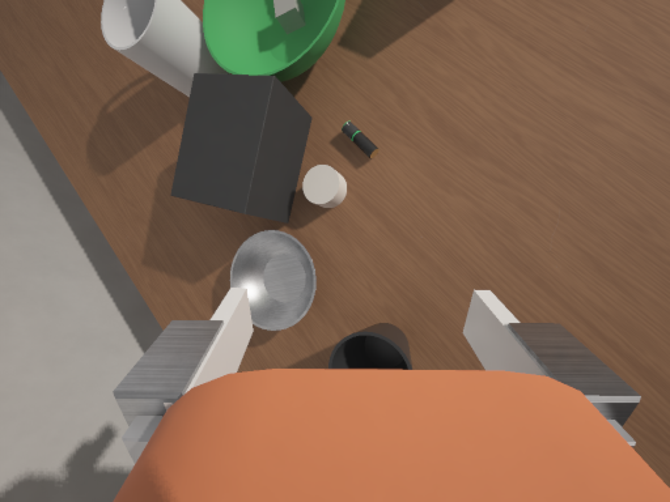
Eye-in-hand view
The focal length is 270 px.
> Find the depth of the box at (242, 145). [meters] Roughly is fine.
0.28 m.
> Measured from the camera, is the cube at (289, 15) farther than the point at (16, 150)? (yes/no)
No.
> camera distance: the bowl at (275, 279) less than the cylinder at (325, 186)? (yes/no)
No.
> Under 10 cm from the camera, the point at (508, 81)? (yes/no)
No.
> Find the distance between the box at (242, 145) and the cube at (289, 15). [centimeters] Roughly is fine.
19 cm.
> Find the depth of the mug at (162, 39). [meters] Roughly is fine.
0.31 m.
